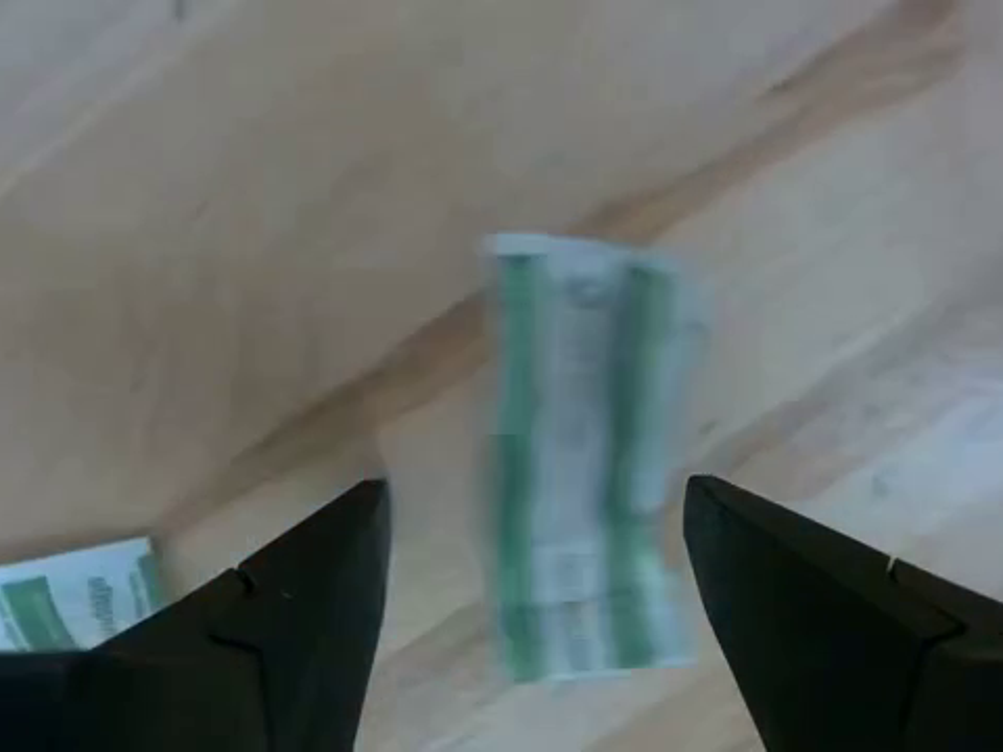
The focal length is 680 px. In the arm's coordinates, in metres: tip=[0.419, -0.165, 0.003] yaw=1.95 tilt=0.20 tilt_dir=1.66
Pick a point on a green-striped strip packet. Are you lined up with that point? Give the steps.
Green-striped strip packet: at (586, 452)
Going straight down, the gripper lands at: (527, 492)
Gap right in the picture ≈ 0.010 m
Gap up in the picture ≈ 0.007 m
Picture right, in the arm's axes = (cos(yaw), sin(yaw)) = (cos(1.95), sin(1.95)) = (-0.370, 0.929)
Picture up, in the arm's axes = (-sin(yaw), cos(yaw)) = (-0.929, -0.370)
Move = gap right × picture right + gap up × picture up = 0.010 × (-0.370, 0.929) + 0.007 × (-0.929, -0.370) = (-0.010, 0.007) m
New position = tip + move = (0.419, -0.165) + (-0.010, 0.007) = (0.409, -0.158) m
Distance to move = √((-0.010)² + 0.007²) = 0.012 m
Lined up (within 0.02 m)? 0.012 < 0.02, so yes
